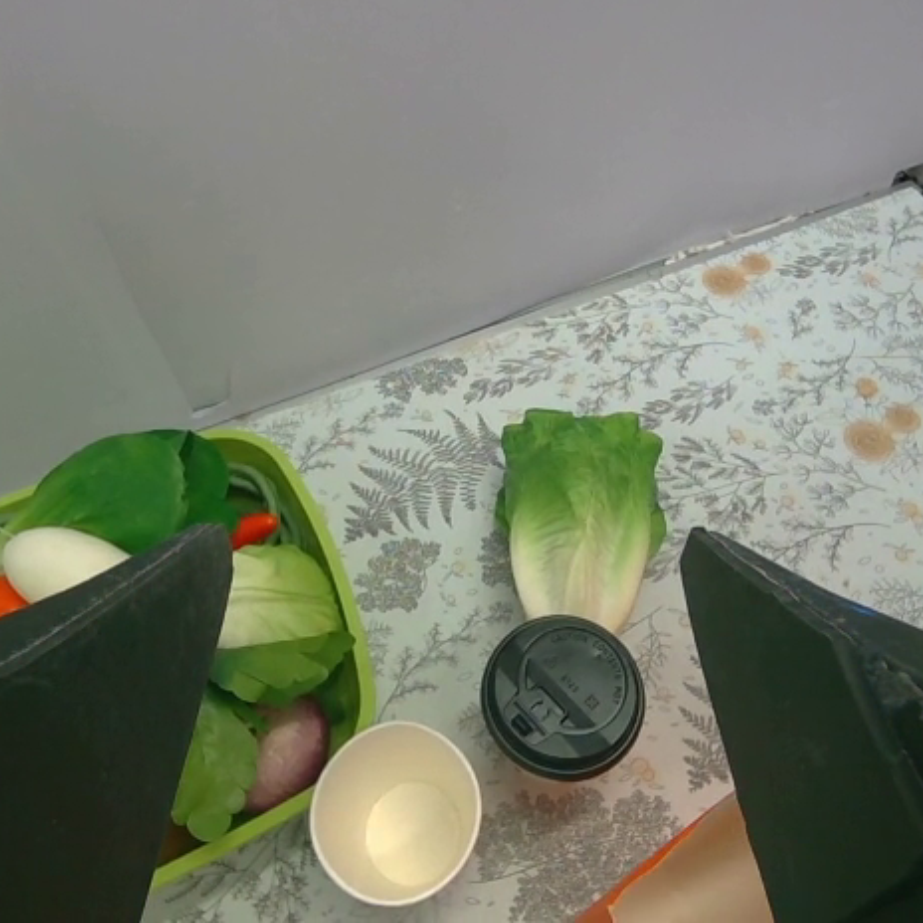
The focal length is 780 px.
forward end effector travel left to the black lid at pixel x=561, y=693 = 0.088 meters
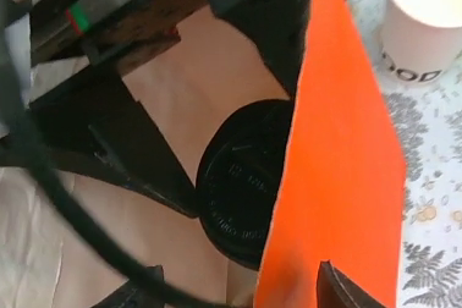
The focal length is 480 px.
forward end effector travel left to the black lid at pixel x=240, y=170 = 0.090 meters
